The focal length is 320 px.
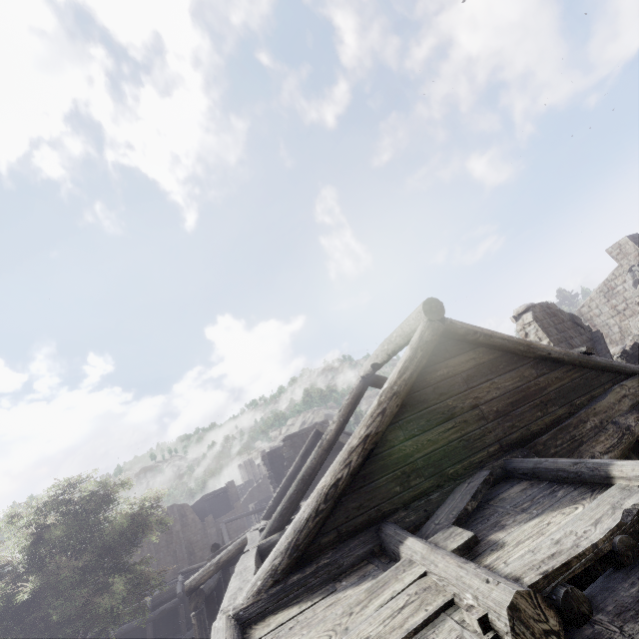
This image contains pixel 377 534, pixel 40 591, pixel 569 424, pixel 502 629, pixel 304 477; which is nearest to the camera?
pixel 502 629

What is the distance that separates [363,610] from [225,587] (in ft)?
58.1

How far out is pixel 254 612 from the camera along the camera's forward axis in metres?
3.66

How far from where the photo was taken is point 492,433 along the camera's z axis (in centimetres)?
531

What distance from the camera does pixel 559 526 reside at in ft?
10.5

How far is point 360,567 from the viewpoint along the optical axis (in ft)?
13.0

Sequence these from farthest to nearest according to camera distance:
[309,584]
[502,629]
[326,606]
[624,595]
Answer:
[309,584] > [326,606] > [624,595] > [502,629]

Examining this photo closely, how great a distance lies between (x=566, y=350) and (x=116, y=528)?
19.7 metres

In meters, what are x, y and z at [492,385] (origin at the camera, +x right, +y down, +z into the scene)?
(3.08, 1.18, 5.68)

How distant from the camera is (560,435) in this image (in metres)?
5.43

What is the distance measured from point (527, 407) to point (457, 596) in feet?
12.8

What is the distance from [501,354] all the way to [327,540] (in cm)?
437

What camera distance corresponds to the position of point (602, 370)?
628 cm

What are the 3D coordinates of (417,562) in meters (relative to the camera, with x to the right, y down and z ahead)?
(1.02, 2.53, 3.33)

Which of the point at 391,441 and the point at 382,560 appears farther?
the point at 391,441

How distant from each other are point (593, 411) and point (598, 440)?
1.84 ft

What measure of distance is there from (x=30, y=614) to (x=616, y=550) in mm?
21279

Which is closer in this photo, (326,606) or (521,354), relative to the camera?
(326,606)

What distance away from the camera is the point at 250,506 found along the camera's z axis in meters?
79.1

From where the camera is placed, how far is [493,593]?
243 centimetres

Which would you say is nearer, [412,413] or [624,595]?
[624,595]

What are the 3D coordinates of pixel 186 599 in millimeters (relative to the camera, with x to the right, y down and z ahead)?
(-11434, 24023, 27406)

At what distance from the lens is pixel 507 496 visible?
425 centimetres
